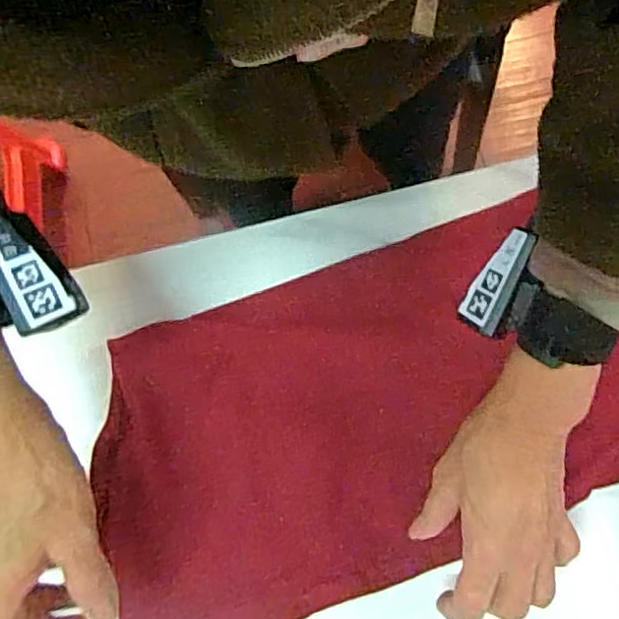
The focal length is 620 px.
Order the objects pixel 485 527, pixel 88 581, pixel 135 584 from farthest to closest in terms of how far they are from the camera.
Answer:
pixel 135 584, pixel 88 581, pixel 485 527

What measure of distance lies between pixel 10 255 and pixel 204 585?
0.250 m

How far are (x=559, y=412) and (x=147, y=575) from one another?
291 mm

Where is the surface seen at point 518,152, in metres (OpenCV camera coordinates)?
(0.424, -0.321, 1.171)

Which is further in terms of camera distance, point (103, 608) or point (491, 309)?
point (103, 608)

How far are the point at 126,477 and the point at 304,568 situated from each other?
136 mm

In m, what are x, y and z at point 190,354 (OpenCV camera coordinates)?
(-0.084, 0.029, 0.491)

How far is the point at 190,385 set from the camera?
485 mm

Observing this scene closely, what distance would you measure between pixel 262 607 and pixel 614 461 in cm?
25.8

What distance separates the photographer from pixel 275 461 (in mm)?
477

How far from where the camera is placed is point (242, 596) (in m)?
0.453

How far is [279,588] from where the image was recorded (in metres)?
0.453

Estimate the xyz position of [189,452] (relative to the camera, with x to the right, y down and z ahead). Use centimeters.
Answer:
(-7.9, 9.6, 47.3)

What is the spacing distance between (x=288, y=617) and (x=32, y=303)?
262 mm

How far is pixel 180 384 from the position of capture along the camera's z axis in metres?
0.483

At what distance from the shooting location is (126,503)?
0.461 m

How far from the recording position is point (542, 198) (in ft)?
1.033

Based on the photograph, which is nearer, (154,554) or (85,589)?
(85,589)

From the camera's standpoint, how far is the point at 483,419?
34.8 centimetres

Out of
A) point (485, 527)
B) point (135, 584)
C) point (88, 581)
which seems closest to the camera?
point (485, 527)

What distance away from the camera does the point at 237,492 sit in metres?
0.469
